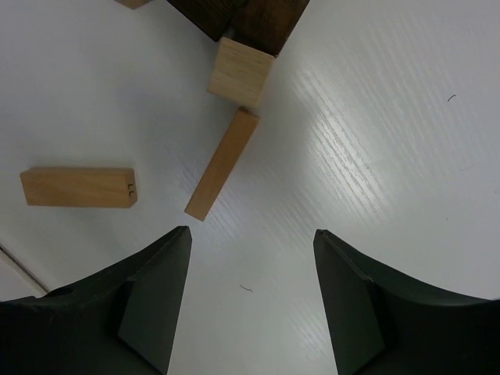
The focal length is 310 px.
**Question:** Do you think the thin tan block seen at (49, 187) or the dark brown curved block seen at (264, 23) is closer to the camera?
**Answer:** dark brown curved block

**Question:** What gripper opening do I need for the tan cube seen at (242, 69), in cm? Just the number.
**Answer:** 3

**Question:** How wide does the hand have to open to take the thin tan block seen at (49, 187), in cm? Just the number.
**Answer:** 3

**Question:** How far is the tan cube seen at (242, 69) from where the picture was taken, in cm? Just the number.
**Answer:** 16

